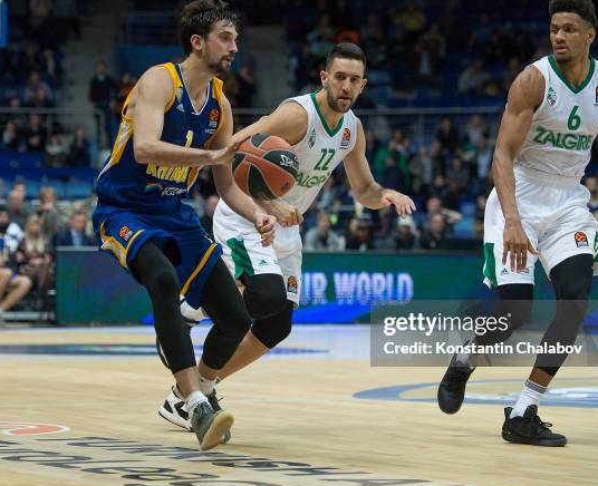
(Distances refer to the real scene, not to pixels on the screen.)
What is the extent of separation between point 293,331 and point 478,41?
11.7 m

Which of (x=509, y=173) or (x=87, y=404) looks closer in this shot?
(x=509, y=173)

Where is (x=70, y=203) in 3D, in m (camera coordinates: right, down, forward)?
(-3.58, -0.62, 21.21)

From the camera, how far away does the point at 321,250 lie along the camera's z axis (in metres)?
18.9

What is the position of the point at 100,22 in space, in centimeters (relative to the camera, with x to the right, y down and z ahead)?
(-440, -490, 3004)

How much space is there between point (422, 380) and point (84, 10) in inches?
823

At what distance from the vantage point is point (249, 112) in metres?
23.7

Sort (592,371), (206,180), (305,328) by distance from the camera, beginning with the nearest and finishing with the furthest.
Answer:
(592,371), (305,328), (206,180)

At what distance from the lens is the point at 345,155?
26.6 ft

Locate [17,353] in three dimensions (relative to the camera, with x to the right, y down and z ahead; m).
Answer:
(-2.80, 1.10, 13.42)

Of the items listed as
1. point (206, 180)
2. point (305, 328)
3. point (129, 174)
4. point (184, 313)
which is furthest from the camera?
point (206, 180)

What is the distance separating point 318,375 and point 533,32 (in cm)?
1710

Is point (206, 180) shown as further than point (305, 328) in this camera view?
Yes

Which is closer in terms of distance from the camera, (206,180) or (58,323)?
(58,323)

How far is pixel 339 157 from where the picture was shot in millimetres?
8029

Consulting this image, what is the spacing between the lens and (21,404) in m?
8.58

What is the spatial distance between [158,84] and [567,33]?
7.27 feet

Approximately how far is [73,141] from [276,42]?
6.61 m

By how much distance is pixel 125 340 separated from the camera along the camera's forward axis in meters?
15.7

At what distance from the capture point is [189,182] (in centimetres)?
694

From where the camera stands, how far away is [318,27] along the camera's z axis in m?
27.6

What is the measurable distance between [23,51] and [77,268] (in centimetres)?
1030

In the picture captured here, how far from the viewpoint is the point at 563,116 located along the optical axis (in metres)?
7.26
